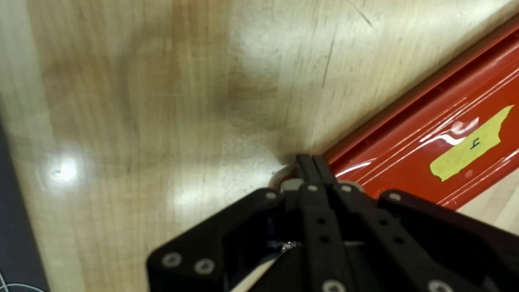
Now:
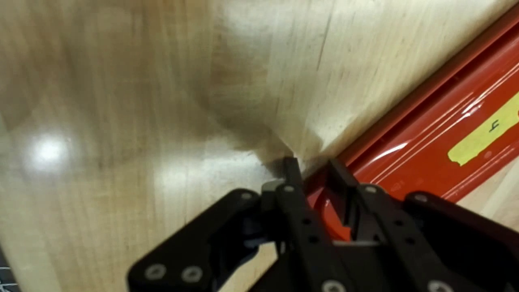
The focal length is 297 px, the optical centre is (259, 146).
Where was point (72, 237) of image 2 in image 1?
[99, 236]
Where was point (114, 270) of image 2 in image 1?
[133, 270]
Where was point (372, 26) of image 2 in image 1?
[371, 49]
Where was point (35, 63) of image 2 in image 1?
[83, 79]
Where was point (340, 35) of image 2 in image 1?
[342, 57]
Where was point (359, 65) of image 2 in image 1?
[360, 83]
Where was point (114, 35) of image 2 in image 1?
[148, 56]
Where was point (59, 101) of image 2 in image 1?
[99, 112]
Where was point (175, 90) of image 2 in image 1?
[197, 103]
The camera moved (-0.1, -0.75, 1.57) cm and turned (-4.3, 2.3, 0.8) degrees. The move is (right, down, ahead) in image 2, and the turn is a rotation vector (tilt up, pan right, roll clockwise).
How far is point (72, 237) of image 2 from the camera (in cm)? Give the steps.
Match in image 1: (99, 236)
Lens distortion: small
Corrected for the turn = (99, 236) rotated by (4.3, -2.3, -0.8) degrees = (88, 216)
Shift in y = 216 - 237 = -21 px
Pixels from centre = 216 - 146 = 70 px
Depth = (focal length · move down - pixels from centre · move ahead) / shift = (297 · (-0.75) - 70 · 1.57) / (-21) = (-222.75 - 109.9) / (-21) = -332.65 / (-21) = 15.8 cm
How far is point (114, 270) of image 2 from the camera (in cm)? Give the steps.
Match in image 1: (133, 270)
Lens distortion: small
Corrected for the turn = (133, 270) rotated by (4.3, -2.3, -0.8) degrees = (124, 248)
Shift in y = 248 - 270 = -22 px
Pixels from centre = 248 - 146 = 102 px
Depth = (focal length · move down - pixels from centre · move ahead) / shift = (297 · (-0.75) - 102 · 1.57) / (-22) = (-222.75 - 160.14) / (-22) = -382.89 / (-22) = 17.4 cm
